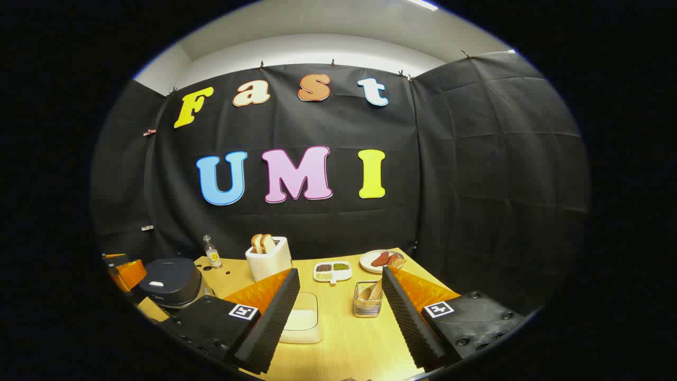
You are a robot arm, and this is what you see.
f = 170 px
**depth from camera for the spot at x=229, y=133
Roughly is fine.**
Close to 0.74 metres.

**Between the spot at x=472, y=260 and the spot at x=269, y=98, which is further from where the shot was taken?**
The spot at x=269, y=98 is farther.

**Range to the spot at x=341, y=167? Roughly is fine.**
I'd estimate 0.93 metres.

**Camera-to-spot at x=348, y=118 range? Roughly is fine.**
Somewhere near 0.94 metres.

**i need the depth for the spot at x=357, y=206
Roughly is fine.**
About 0.96 metres.

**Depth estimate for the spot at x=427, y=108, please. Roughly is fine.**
I'd say 0.98 metres.

